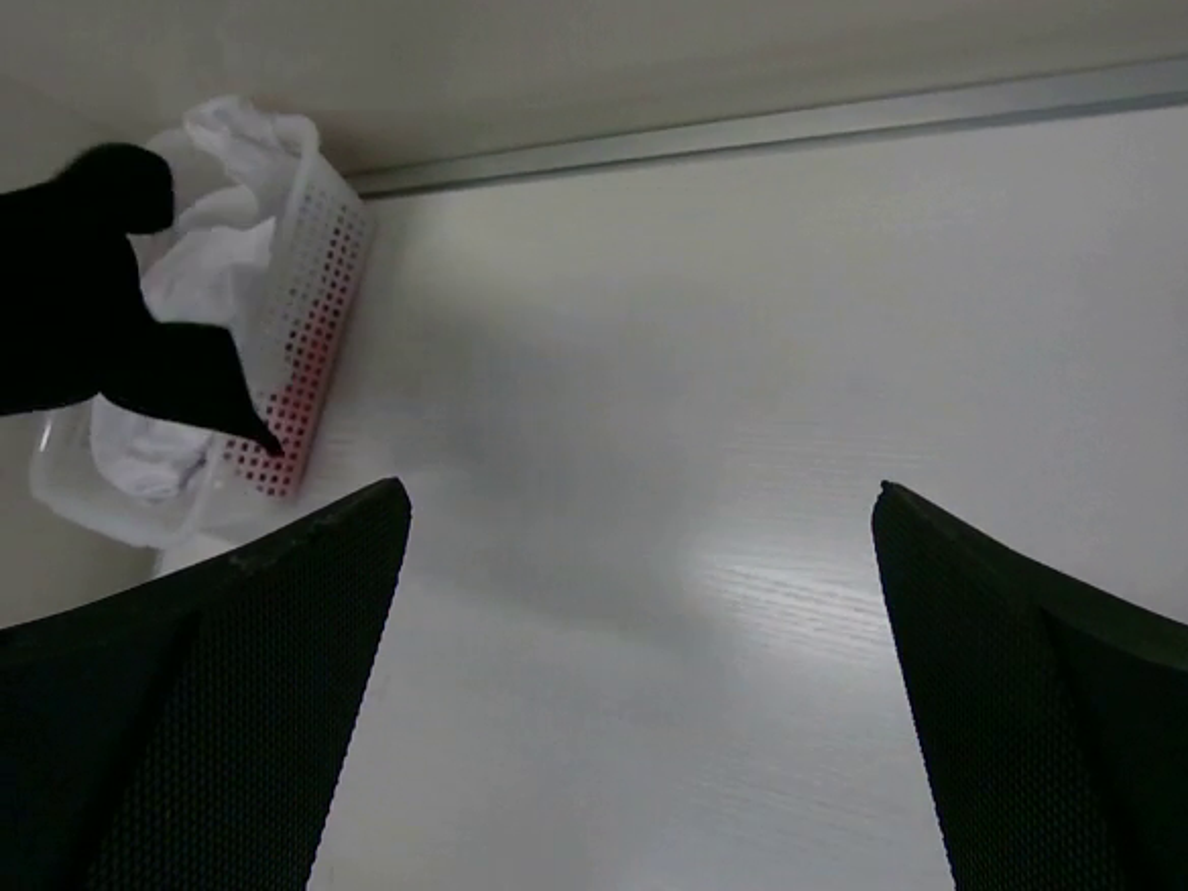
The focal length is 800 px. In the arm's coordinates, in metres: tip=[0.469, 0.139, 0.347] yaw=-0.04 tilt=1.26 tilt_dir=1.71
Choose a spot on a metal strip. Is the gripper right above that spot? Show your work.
Metal strip: at (814, 125)
Spot straight below the gripper: (952, 616)
Error right in the picture ≈ -0.051 m
Error up in the picture ≈ 0.313 m
Picture right, in the arm's axes = (cos(yaw), sin(yaw)) = (cos(-0.04), sin(-0.04)) = (0.999, -0.040)
Picture up, in the arm's axes = (-sin(yaw), cos(yaw)) = (0.040, 0.999)
Move = error right × picture right + error up × picture up = -0.051 × (0.999, -0.040) + 0.313 × (0.040, 0.999) = (-0.038, 0.315) m
New position = tip + move = (0.469, 0.139) + (-0.038, 0.315) = (0.431, 0.454) m
Length of the move = √((-0.038)² + 0.315²) = 0.317 m
Lined up (within 0.02 m)? 0.317 ≥ 0.02, so no
